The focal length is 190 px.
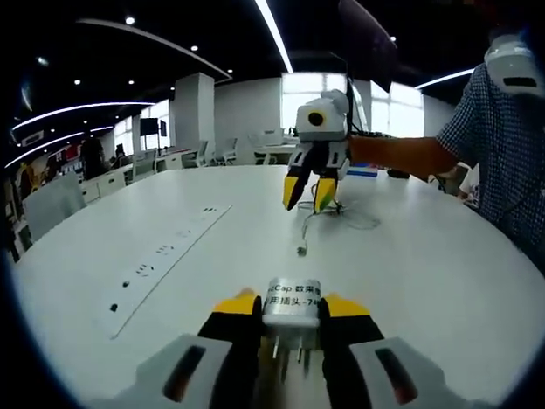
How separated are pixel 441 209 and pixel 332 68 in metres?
4.737

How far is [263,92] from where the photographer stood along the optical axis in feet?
13.513

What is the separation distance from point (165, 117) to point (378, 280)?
20.190ft

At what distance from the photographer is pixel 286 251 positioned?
0.203 meters

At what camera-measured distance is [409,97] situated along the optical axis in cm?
310.2

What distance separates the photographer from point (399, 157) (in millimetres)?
300

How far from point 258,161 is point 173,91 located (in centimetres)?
407.3

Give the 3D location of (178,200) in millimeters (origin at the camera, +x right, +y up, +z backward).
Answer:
(-219, 10, -389)

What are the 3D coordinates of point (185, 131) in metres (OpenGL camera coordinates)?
(-1.967, 1.625, -3.576)

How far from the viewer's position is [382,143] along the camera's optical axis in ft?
1.009

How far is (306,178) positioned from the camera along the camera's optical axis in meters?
0.269

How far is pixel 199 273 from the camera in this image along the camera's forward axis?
0.169 m

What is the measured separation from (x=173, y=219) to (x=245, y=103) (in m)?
4.840

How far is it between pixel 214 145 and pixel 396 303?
181.34 inches

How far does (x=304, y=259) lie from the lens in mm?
187

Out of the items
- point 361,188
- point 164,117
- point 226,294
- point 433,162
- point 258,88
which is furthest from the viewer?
point 164,117

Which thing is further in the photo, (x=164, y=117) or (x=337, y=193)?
(x=164, y=117)

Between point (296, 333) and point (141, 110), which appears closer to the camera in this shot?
point (296, 333)

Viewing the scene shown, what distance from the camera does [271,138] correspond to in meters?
2.271

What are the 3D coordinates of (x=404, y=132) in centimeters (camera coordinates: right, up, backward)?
(328.0, 184.7, -349.0)

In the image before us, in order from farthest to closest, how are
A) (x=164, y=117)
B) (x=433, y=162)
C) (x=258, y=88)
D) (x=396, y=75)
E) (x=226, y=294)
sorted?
1. (x=164, y=117)
2. (x=258, y=88)
3. (x=396, y=75)
4. (x=433, y=162)
5. (x=226, y=294)

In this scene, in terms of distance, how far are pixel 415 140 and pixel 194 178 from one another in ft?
2.130

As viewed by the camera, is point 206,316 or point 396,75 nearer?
point 206,316
